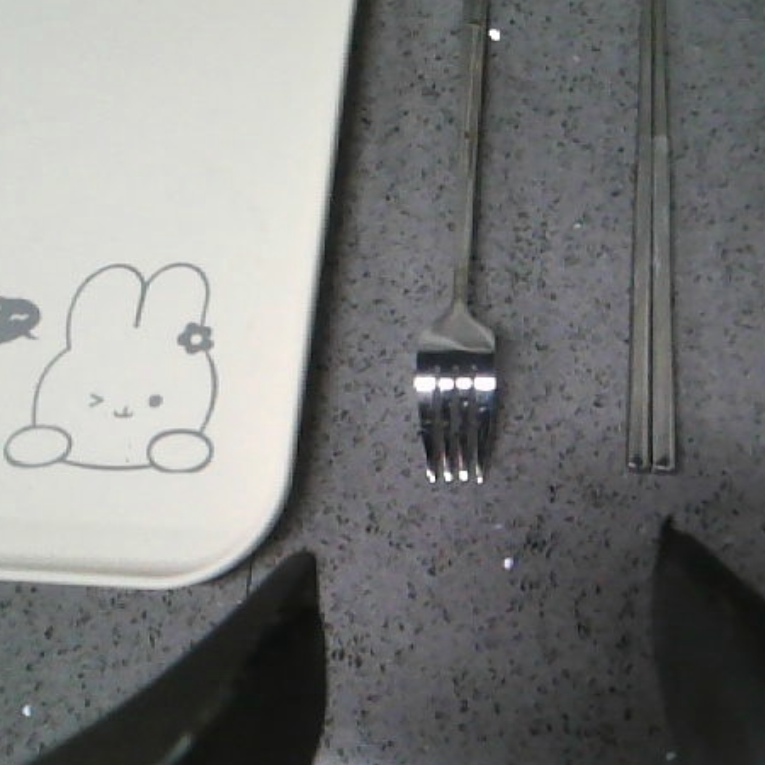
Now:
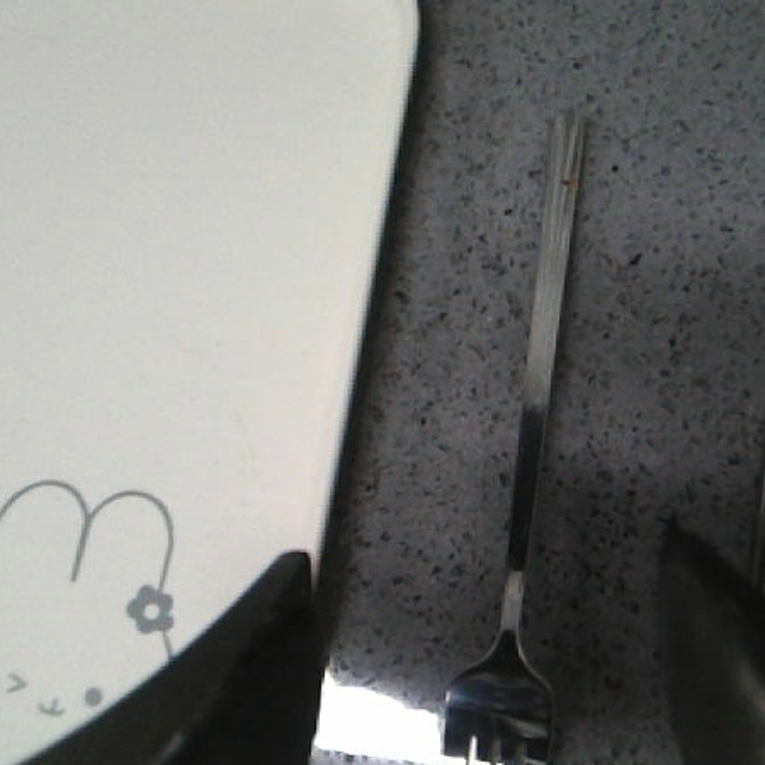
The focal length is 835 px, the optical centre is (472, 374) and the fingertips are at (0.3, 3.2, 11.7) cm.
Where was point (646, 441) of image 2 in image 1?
[551, 189]
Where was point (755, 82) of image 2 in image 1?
out of view
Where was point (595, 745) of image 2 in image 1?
[533, 387]
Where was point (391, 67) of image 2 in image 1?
out of view
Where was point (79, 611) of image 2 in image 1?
[141, 346]
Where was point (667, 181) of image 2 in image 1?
[550, 25]
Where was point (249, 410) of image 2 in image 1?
[258, 202]
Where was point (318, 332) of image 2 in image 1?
[306, 148]
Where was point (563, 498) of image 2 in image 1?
[494, 233]
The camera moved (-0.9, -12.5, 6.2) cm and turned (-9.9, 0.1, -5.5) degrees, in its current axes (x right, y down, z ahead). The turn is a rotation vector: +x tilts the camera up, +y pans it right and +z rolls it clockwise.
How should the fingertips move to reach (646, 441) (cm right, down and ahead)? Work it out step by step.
Same point in image 1: (551, 189)
Lens distortion: small
With the camera's turn undone = (551, 189) rotated by (9.9, -0.1, 5.5) degrees = (579, 39)
Disparity in y = 39 − 441 = -402 px
Pixels from centre = 39 − 374 = -335 px
Depth = (focal length × move down − pixels from centre × move ahead) / disparity = (835 × (-12.5) − (-335) × 6.2) / (-402) = (-10437.5 − (-2077)) / (-402) = -8360.5 / (-402) = 20.8 cm
Right of the camera = (x − centre x) × depth / focal length = (646 − 472) × 20.8 / 835 = 4.3 cm
Down from the camera = (y − centre y) × depth / focal length = (441 − 374) × 20.8 / 835 = 1.7 cm
From the fingertips = (right, down, depth) − fingertips = (4.3, 1.7, 20.8) − (0.3, 3.2, 11.7) = (4.0, -1.5, 9.1) cm
Between the fingers? no
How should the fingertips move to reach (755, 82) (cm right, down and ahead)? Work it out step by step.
Same point in image 1: out of view, so can't triangulate
Depth by eye ≈ 22.5 cm
Right of the camera = (x − centre x) × depth / focal length = (755 − 472) × 22.5 / 835 = 7.6 cm
Down from the camera = (y − centre y) × depth / focal length = (82 − 374) × 22.5 / 835 = -7.9 cm
From the fingertips = (right, down, depth) − fingertips = (7.6, -7.9, 22.5) − (0.3, 3.2, 11.7) = (7.3, -11.1, 10.8) cm
Between the fingers? no
